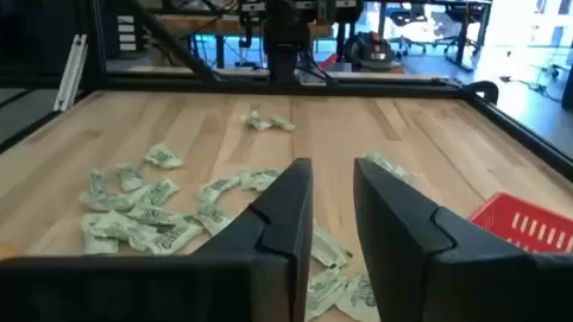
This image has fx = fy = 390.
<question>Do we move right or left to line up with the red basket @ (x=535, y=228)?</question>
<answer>That's right.</answer>
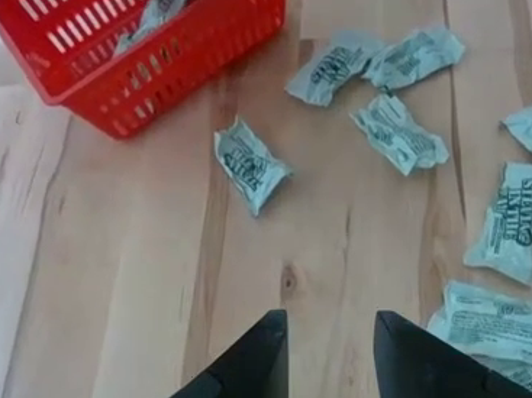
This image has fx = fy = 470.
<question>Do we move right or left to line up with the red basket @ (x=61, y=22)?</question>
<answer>That's left.</answer>
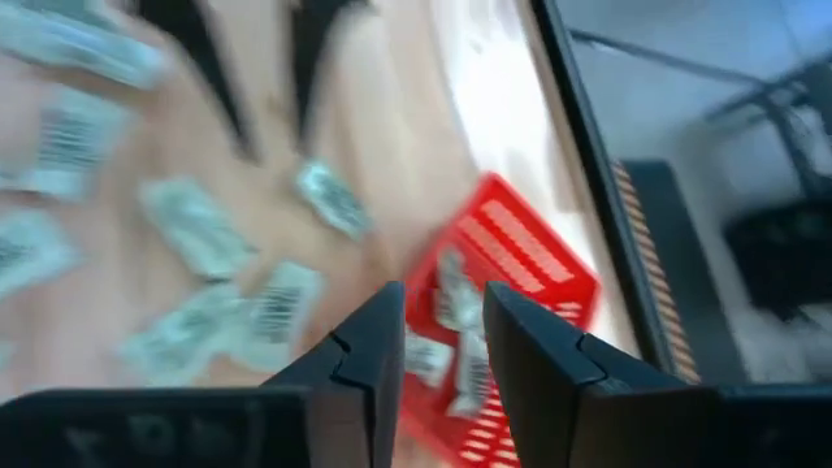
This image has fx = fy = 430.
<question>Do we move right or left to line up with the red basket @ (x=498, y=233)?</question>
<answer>That's right.</answer>
